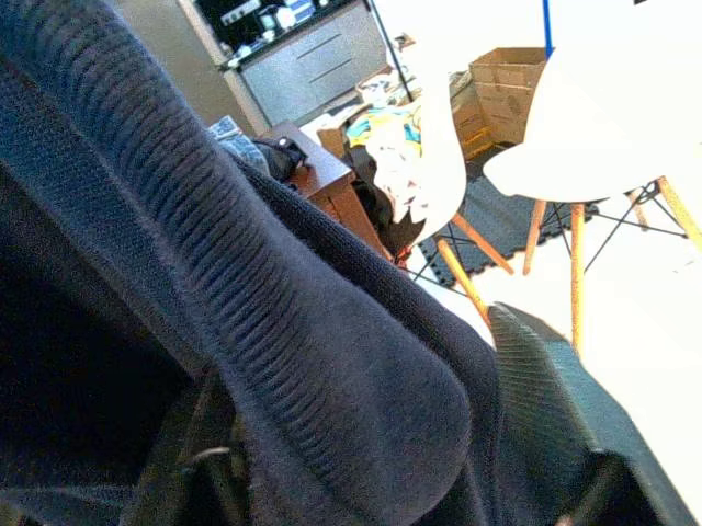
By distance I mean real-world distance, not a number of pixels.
Query: Calculate the distance from the spot at pixel column 148, row 118 to the spot at pixel column 610, row 106.
Result: Approx. 859 millimeters.
Query: How far apart, point to point, are the spot at pixel column 466, row 331 and the spot at pixel column 429, row 433?
Result: Approx. 37 millimeters.
Query: Which one is farther, camera-wise: the spot at pixel column 406, row 389 or the spot at pixel column 610, row 106?
Result: The spot at pixel column 610, row 106.
